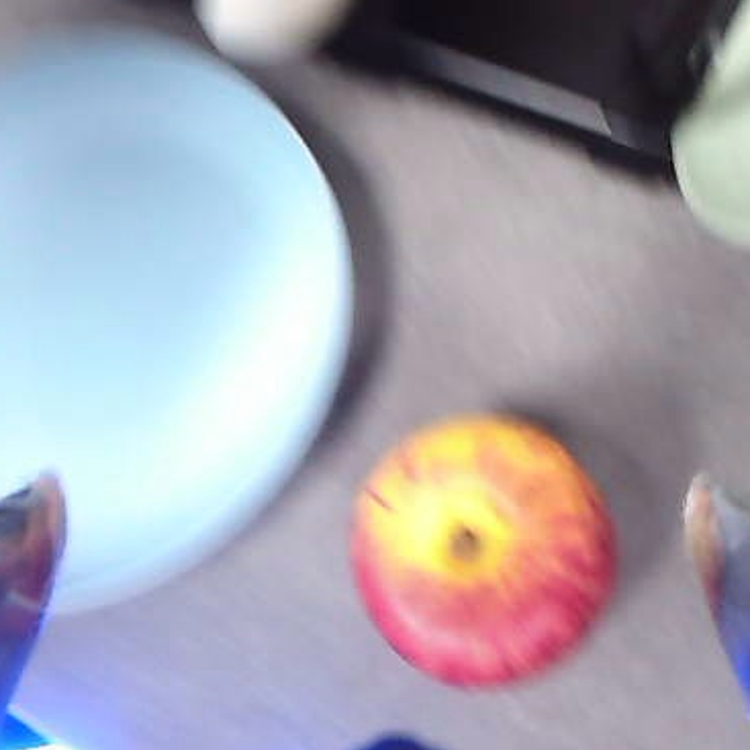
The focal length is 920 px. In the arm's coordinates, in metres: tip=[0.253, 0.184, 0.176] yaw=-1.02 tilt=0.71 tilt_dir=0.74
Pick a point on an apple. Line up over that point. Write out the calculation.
Apple: pixel (487, 544)
Spot straight below the gripper: (440, 559)
Error right in the picture: about 0.012 m
Error up in the picture: about 0.003 m
Picture right, in the arm's axes = (cos(yaw), sin(yaw)) = (cos(-1.02), sin(-1.02)) = (0.523, -0.852)
Picture up, in the arm's axes = (-sin(yaw), cos(yaw)) = (0.852, 0.523)
Move = error right * picture right + error up * picture up = 0.012 * (0.523, -0.852) + 0.003 * (0.852, 0.523) = (0.009, -0.009) m
Goal = tip + move = (0.253, 0.184) + (0.009, -0.009) = (0.262, 0.175) m
Length of the move = sqrt(0.009^2 + (-0.009)^2) = 0.013 m
Lined up to begin with (within 0.02 m)? 0.013 < 0.02, so yes
